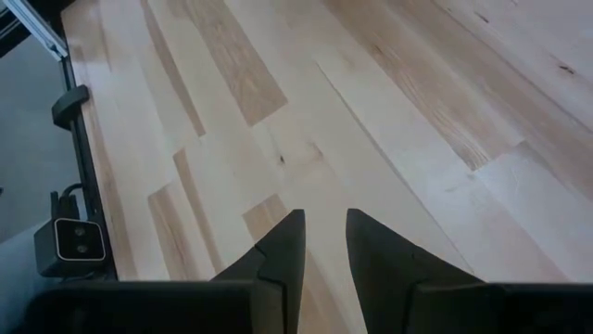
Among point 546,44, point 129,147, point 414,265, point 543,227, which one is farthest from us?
point 129,147

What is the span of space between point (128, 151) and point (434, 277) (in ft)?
1.173

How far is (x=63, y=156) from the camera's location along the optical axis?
1.236ft

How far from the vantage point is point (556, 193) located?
205mm

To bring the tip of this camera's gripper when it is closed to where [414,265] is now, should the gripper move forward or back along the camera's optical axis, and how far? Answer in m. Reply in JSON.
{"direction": "back", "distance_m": 0.043}

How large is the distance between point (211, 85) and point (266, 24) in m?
0.092

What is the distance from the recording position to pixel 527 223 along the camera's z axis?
20.5cm

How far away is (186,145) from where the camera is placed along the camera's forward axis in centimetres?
31.7

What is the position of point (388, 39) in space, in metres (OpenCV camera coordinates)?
(0.084, -0.122, 0.283)

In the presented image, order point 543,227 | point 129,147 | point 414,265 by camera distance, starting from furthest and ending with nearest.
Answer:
point 129,147
point 543,227
point 414,265

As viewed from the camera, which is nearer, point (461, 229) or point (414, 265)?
point (414, 265)

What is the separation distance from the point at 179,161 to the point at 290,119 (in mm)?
125

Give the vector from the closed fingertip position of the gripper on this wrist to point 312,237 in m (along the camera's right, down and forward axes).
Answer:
(0.001, 0.037, 0.138)

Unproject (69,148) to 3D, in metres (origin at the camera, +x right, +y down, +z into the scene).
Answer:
(-0.290, -0.026, 0.378)

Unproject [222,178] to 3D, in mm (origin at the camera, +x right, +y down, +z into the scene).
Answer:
(-73, 9, 290)

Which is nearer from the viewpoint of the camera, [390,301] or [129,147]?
[390,301]

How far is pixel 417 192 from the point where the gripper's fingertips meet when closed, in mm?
148

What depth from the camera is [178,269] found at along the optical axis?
275 mm

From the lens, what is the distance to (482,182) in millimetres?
221

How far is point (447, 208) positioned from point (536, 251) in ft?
0.195

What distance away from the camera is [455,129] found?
9.40 inches

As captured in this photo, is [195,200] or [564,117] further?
[195,200]

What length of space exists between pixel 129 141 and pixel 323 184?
9.30 inches

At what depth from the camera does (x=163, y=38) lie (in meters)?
0.383

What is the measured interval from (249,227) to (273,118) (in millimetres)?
106

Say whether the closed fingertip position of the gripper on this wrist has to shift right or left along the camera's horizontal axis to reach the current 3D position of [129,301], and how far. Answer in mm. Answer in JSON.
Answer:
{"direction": "left", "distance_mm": 31}

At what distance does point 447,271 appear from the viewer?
6.4 cm
